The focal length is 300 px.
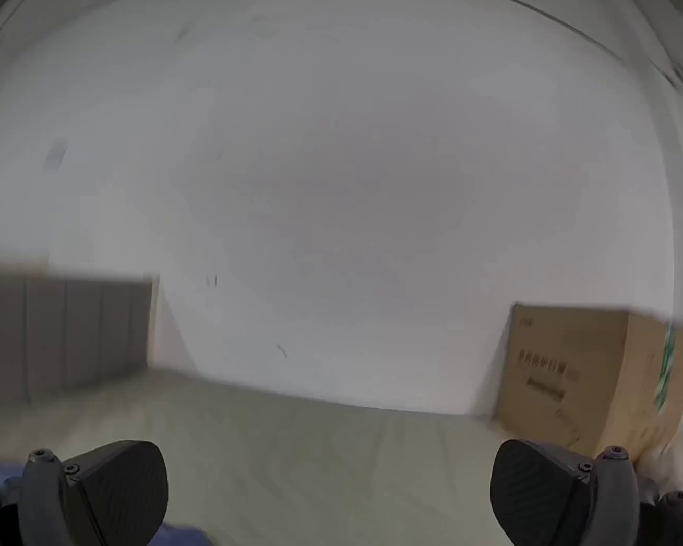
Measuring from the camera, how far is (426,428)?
2.963 ft

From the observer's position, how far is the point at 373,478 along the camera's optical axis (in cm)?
58.1

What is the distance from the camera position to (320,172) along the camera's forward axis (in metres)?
1.211

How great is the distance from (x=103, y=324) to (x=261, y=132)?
1.025 metres

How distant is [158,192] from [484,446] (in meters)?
1.685

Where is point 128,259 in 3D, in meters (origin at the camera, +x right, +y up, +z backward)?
(-1.020, 0.082, -1.187)

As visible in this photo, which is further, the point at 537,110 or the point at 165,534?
the point at 537,110

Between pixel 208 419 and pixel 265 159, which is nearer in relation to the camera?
pixel 208 419

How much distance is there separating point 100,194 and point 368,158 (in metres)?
1.393

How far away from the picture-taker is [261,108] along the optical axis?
124.5 centimetres

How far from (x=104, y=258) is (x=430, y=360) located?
1622 millimetres

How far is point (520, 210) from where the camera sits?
3.912 ft

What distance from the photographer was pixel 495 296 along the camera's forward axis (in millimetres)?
1163

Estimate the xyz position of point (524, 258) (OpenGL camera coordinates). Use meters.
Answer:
(0.821, 0.079, -1.176)

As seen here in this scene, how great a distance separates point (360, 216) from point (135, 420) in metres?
1.090

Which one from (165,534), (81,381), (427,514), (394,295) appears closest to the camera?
(165,534)

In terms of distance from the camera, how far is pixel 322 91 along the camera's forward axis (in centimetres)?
125.0

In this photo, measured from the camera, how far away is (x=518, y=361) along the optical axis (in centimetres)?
104.8

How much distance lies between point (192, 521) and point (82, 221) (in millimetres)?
1609

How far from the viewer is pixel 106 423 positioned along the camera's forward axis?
0.592 meters

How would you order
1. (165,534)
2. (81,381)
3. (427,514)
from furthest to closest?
(81,381) > (427,514) > (165,534)

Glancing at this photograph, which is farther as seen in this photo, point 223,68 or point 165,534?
point 223,68

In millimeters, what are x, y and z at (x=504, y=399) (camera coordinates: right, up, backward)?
(720, -537, -1097)
